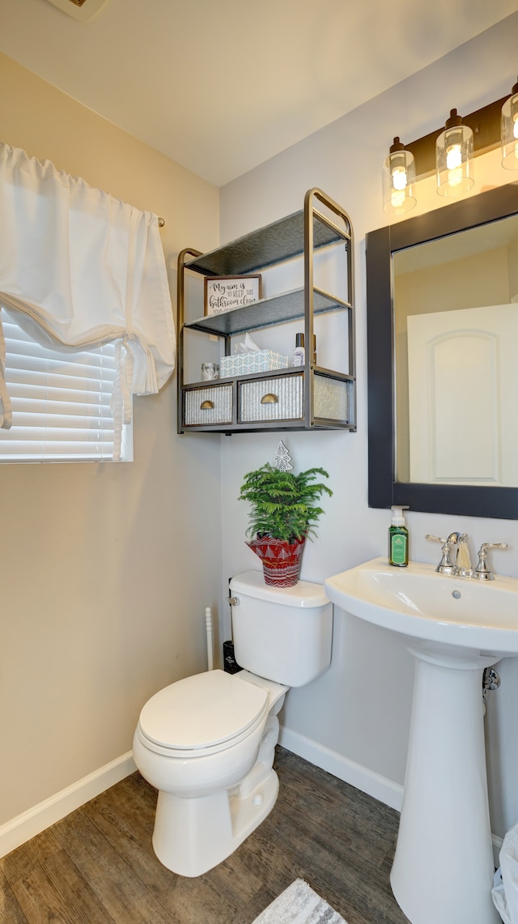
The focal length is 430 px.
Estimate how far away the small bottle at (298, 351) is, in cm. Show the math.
Endpoints: (298, 332), (298, 366)
Actual size ≈ 11.7 cm
Apparent size = 366 - 332 = 34 px
Distance = focal length * actual size / apparent size = 430 * 11.7 / 34 = 148.0 cm
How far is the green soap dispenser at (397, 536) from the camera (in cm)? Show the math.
Endpoints: (398, 505), (398, 567)
Actual size ≈ 19.4 cm
Apparent size = 567 - 505 = 62 px
Distance = focal length * actual size / apparent size = 430 * 19.4 / 62 = 134.5 cm
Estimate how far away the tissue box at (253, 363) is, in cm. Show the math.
Endpoints: (219, 367), (287, 356)
Actual size ≈ 25.2 cm
Apparent size = sqrt((287 - 219)^2 + (367 - 356)^2) = 69 px
Distance = focal length * actual size / apparent size = 430 * 25.2 / 69 = 157.0 cm
